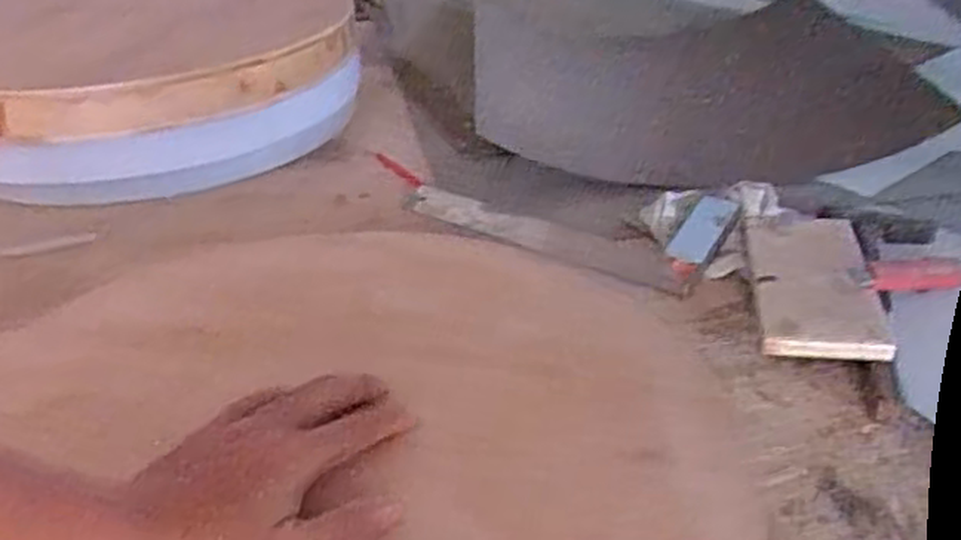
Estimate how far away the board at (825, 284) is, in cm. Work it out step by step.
Opposite edges: (745, 224), (893, 359)
Physical span: about 15.1 cm
Span in pixels = sqrt((893 - 745)^2 + (359 - 224)^2) = 200 px
Focal length: about 860 px
Distance from the camera = focal length * physical span / span in pixels = 860 * 15.1 / 200 = 64.9 cm
